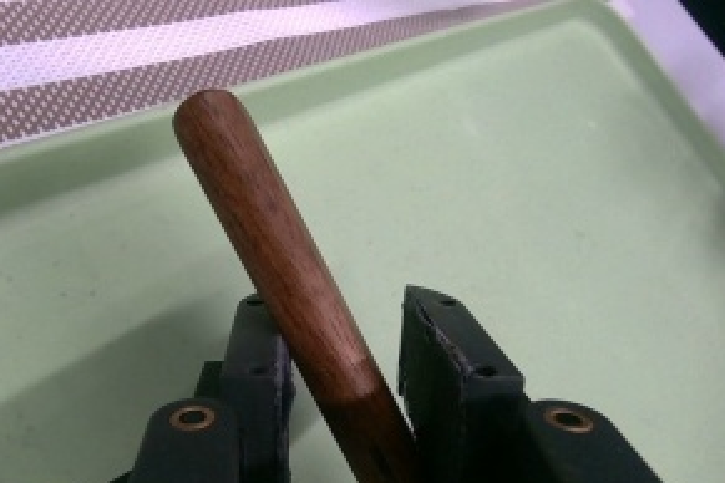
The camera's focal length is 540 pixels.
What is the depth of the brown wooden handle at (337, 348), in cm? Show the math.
Actual size ≈ 1.0 cm
Edge pixels: (300, 368), (362, 336)
Size in pixels = √((362 - 300)² + (368 - 336)²) = 70 px
Distance from the camera = focal length · actual size / size in pixels = 540 · 1.0 / 70 = 7.7 cm
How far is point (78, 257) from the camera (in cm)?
10.8
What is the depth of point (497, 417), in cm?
7.1
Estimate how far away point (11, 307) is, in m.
0.098
